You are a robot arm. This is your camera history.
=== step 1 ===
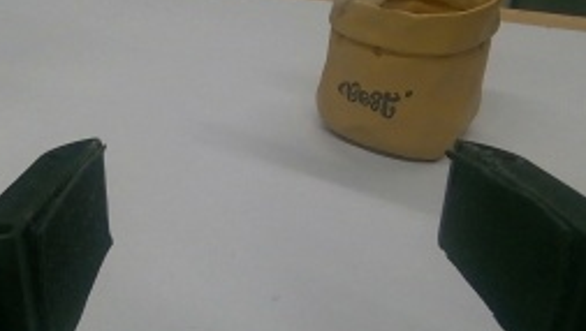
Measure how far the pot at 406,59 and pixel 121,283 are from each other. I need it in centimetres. 15.7 centimeters.
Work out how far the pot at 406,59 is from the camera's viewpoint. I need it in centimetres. 23.2 centimeters.
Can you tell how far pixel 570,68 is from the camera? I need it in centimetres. 35.2 centimeters.
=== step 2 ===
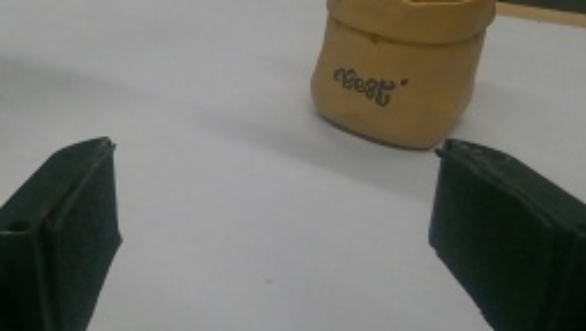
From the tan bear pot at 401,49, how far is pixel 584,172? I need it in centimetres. 10.8 centimeters.
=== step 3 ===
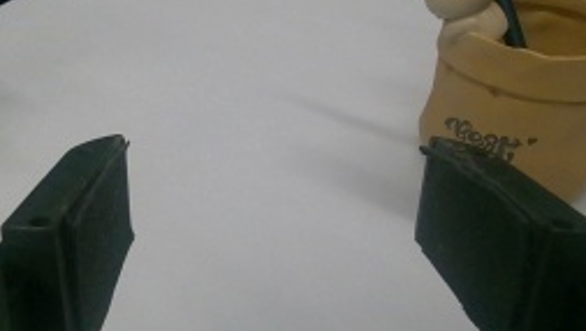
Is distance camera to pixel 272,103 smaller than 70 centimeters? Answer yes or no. Yes.
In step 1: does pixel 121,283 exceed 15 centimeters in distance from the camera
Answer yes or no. Yes.
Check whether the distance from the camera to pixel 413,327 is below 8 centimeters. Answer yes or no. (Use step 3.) No.
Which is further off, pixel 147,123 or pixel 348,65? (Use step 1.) Pixel 147,123.
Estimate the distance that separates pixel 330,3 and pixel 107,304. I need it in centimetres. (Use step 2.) 17.2 centimeters.
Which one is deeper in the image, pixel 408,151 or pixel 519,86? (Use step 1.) Pixel 519,86.
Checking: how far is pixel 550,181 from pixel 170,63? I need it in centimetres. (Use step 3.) 27.0 centimeters.
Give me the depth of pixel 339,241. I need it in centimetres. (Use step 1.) 22.0 centimeters.
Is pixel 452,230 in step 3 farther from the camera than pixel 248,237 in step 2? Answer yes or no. No.
